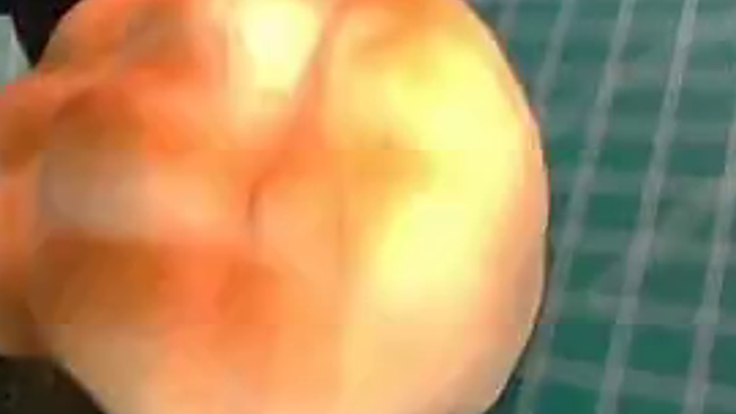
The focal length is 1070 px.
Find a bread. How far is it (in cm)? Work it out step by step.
Location: (254, 205)
Edges: (59, 32), (496, 396)
Span in pixels = sqrt((496 - 59)^2 + (396 - 32)^2) = 569 px
Physical span ≈ 6.5 cm
Depth = focal length * physical span / span in pixels = 1070 * 6.5 / 569 = 12.2 cm
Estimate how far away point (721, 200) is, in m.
0.141
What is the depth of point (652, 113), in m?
0.155
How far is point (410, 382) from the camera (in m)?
0.113
